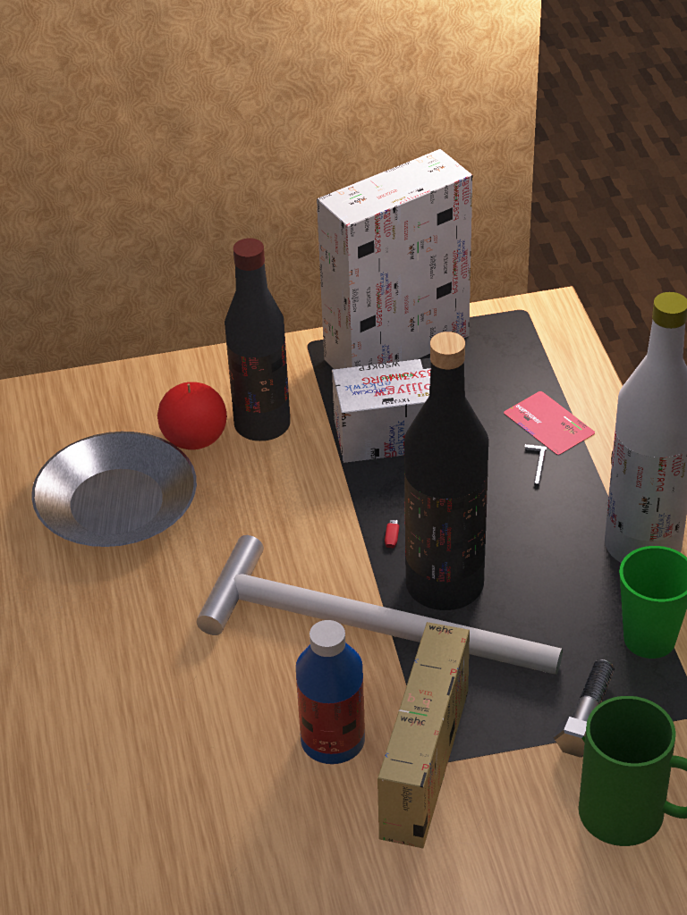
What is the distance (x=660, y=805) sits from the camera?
5.205 ft

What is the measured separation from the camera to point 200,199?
220.7 cm

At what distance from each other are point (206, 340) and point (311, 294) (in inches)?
5.66

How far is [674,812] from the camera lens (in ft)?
5.228

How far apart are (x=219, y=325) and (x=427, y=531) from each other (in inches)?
27.01

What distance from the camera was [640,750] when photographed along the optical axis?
1621mm

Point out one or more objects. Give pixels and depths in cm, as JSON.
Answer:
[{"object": "plug", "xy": [392, 533], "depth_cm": 186.9}, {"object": "bolt", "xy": [588, 700], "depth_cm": 168.8}]

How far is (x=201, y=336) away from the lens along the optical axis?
234.5 cm

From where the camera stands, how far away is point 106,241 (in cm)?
221.7

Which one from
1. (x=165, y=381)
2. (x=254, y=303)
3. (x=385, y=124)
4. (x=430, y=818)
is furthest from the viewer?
(x=385, y=124)

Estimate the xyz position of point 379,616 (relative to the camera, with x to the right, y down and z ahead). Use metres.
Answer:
(0.034, 0.149, 1.768)

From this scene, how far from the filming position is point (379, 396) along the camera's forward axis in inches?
75.69

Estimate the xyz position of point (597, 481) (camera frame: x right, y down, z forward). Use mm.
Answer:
(258, 24, 1925)

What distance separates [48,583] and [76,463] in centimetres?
15.7

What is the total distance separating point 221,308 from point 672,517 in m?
0.743

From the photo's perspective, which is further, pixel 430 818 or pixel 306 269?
pixel 306 269

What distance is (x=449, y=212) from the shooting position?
1.961m

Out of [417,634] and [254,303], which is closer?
[417,634]
